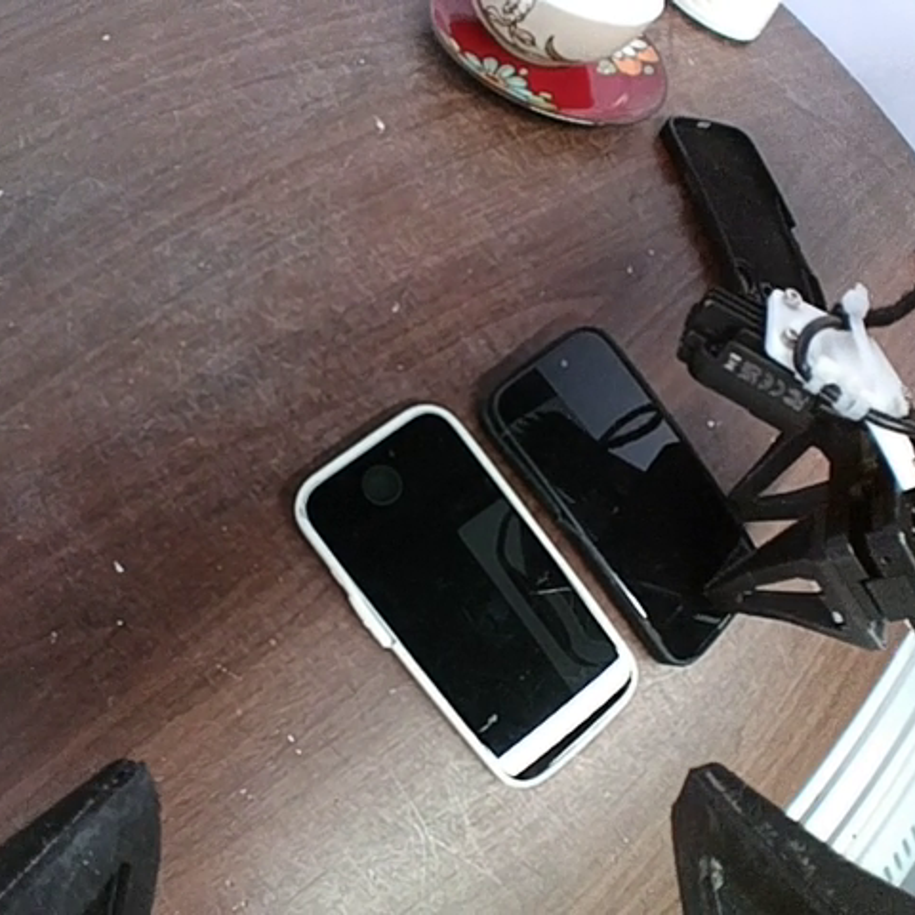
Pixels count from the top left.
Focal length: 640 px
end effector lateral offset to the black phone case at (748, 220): right 203 millimeters
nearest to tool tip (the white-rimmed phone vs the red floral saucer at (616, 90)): the white-rimmed phone
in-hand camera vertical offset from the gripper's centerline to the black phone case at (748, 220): up 92 millimeters
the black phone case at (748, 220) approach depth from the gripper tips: 313 millimeters
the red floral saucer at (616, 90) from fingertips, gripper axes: right 123 millimeters, up 167 millimeters and forward 344 millimeters
